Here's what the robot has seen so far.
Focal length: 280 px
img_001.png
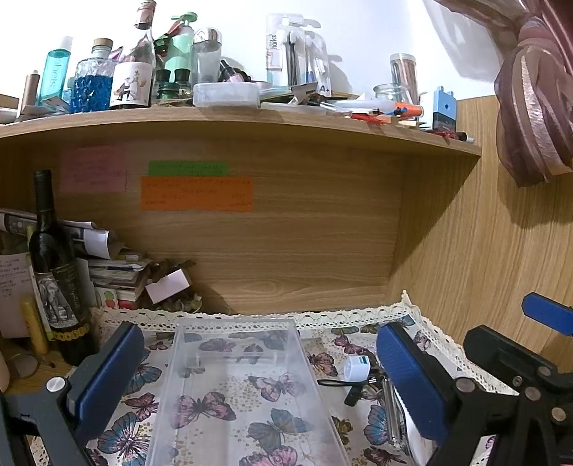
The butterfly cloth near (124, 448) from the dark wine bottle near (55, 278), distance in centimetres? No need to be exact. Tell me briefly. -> The distance is about 23 cm.
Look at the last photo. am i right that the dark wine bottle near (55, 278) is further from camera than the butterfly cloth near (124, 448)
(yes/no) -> yes
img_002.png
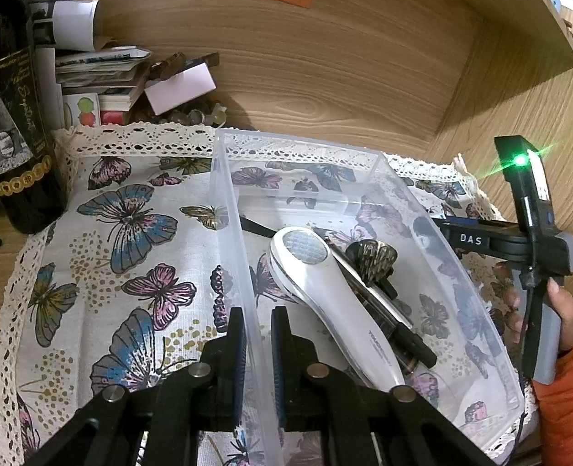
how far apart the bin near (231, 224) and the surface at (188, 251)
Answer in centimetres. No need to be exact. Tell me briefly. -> About 8 cm.
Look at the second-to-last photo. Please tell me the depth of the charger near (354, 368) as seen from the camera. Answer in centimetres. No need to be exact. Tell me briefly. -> I'd estimate 35 cm.
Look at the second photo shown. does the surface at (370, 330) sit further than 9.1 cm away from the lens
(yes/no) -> yes
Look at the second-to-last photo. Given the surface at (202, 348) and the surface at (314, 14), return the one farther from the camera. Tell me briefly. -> The surface at (314, 14), by depth.
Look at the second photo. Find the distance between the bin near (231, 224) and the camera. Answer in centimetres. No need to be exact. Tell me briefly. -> Roughly 14 cm from the viewpoint.
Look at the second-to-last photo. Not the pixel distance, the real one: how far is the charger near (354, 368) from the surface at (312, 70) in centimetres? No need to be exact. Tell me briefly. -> It comes to 48 cm.
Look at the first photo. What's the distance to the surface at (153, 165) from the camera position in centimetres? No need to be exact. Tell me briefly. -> 45 cm, roughly.
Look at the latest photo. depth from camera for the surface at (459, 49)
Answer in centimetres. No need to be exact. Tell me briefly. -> 35 cm from the camera.
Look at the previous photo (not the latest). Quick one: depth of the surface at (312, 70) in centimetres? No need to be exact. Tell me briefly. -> Depth: 44 cm.
